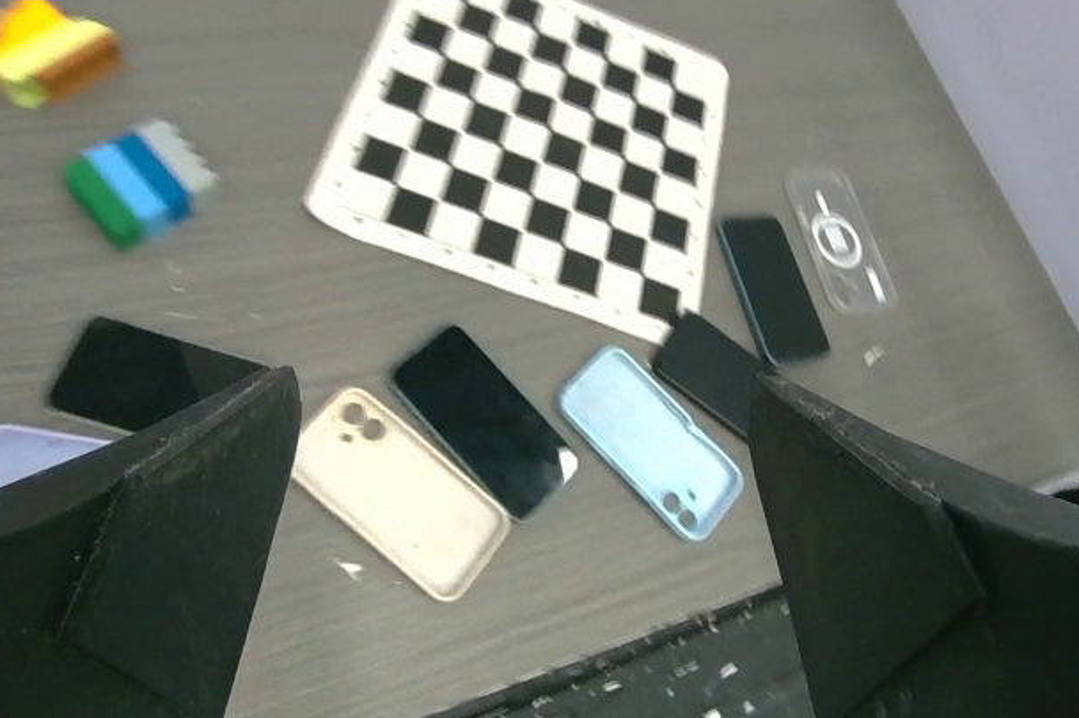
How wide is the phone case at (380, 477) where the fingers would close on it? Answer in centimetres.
About 7.7 cm
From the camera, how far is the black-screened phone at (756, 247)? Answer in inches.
About 28.1 in
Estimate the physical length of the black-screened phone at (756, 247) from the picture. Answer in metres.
About 0.141 m
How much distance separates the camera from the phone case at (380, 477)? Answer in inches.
About 20.7 in
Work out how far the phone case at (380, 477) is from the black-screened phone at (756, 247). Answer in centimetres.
About 40.3 cm
